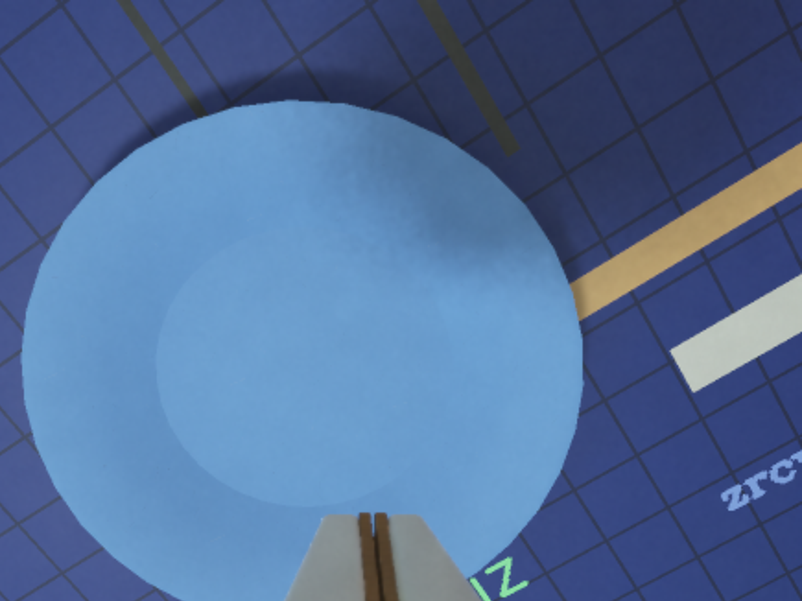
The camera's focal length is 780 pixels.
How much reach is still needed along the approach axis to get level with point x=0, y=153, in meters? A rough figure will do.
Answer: Roughly 0.13 meters.
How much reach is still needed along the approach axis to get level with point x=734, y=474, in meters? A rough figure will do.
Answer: Roughly 0.12 meters.
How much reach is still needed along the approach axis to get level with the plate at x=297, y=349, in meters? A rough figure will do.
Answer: Roughly 0.12 meters.
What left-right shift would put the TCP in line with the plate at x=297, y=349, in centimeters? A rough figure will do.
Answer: Approximately 2 centimeters to the left.
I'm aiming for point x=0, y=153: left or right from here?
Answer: For point x=0, y=153, it's left.
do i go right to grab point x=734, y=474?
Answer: Yes.
